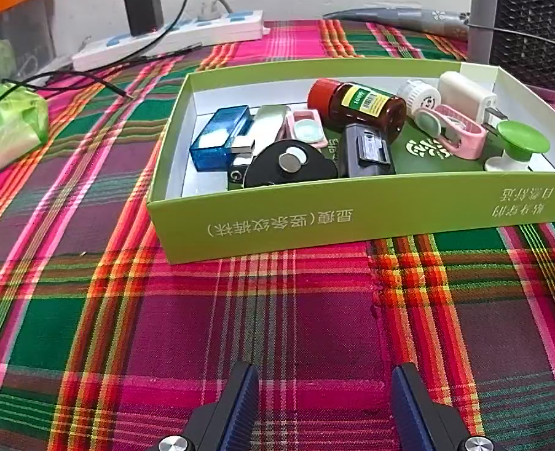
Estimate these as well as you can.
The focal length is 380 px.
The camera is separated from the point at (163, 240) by 0.15 meters.
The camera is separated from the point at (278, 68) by 0.25 meters.
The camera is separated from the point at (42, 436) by 0.11 meters.
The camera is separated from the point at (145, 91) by 0.32 meters.
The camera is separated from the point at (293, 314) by 0.14 meters.
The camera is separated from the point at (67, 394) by 0.12 meters.
